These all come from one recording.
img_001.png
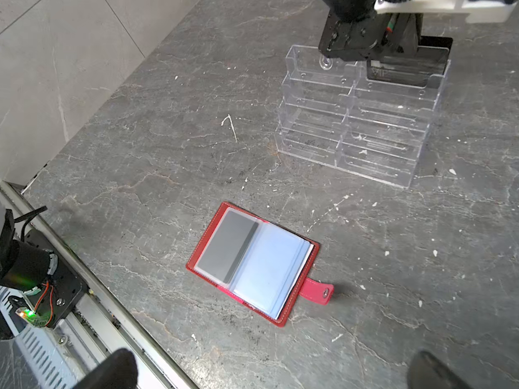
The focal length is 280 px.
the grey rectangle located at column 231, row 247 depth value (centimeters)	38.2
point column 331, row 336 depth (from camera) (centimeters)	30.0
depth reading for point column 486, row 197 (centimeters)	31.3
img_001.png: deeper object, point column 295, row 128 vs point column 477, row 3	point column 295, row 128
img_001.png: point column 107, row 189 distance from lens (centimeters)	53.7
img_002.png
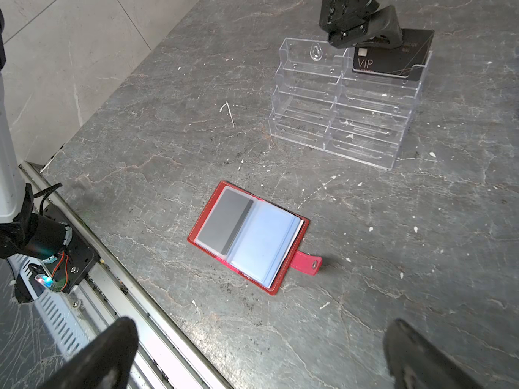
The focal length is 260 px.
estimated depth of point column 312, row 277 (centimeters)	32.5
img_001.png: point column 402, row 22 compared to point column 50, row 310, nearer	point column 402, row 22
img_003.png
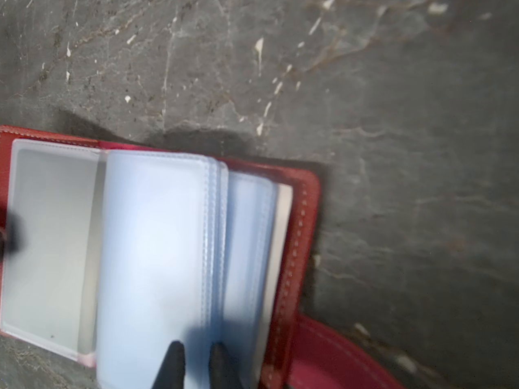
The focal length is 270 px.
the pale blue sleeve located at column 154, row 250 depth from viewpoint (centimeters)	9.2
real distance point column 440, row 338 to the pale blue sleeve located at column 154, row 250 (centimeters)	8.3
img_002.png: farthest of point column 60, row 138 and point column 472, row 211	point column 60, row 138
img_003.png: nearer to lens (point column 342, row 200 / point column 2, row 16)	point column 342, row 200
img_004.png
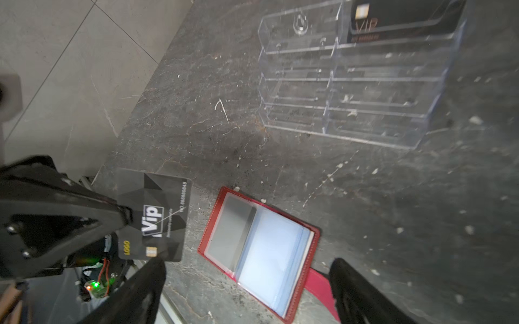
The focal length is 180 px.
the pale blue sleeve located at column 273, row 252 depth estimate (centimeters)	23.0
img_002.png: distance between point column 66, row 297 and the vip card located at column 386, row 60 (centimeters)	58.1
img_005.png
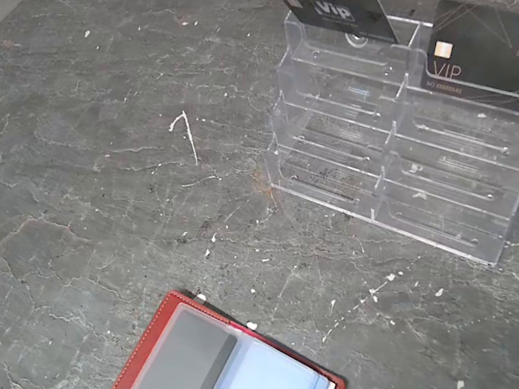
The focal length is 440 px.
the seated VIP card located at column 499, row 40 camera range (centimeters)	27.7
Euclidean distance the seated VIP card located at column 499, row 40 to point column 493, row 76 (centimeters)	2.1
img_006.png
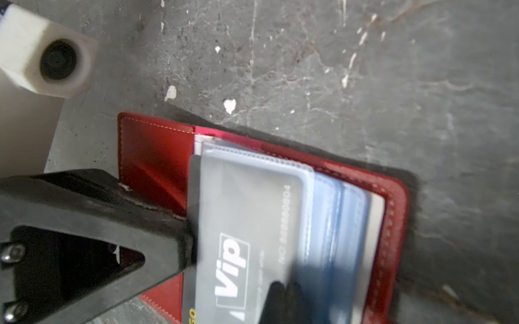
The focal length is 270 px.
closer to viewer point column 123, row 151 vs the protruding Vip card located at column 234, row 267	protruding Vip card located at column 234, row 267
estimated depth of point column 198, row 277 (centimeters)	12.9
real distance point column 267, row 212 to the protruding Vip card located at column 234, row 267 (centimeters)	2.8
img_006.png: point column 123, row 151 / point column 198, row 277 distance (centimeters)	8.8
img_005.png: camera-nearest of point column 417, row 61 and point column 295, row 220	point column 417, row 61
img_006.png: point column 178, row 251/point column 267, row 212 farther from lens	point column 178, row 251
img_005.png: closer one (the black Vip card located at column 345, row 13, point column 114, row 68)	black Vip card located at column 345, row 13
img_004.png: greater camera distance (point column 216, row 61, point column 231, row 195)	point column 216, row 61
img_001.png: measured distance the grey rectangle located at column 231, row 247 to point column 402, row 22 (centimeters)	29.9
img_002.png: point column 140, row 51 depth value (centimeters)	75.0
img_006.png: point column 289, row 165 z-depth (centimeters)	9.6
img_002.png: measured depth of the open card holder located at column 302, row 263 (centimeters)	33.1
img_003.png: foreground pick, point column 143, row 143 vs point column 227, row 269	point column 227, row 269
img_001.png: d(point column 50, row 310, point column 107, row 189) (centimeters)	20.3
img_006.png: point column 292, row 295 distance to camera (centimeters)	8.6
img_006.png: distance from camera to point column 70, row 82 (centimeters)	13.7
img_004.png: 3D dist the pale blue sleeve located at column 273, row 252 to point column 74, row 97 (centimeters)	67.5
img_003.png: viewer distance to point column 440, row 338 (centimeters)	8.0
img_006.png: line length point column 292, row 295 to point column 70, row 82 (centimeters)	13.4
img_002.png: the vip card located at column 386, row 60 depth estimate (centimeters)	31.7
